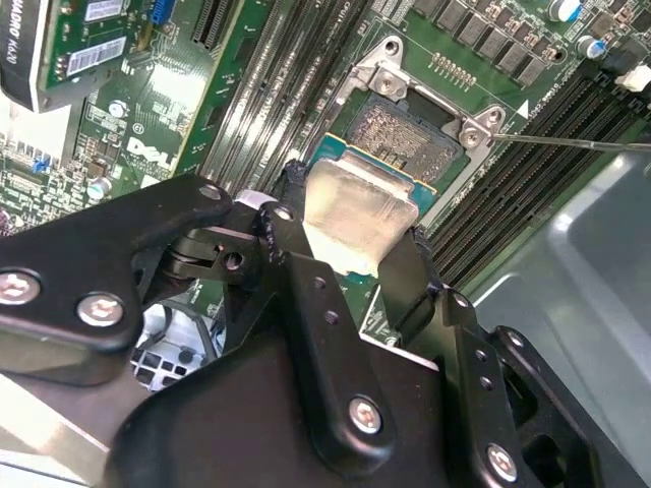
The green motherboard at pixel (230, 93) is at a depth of 16.8 cm.
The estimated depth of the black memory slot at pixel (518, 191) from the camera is 19.9 cm.
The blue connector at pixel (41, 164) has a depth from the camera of 20.0 cm.
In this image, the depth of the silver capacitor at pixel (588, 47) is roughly 15.6 cm.
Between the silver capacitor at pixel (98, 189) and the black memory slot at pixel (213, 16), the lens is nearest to the black memory slot.
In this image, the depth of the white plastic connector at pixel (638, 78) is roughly 15.2 cm.
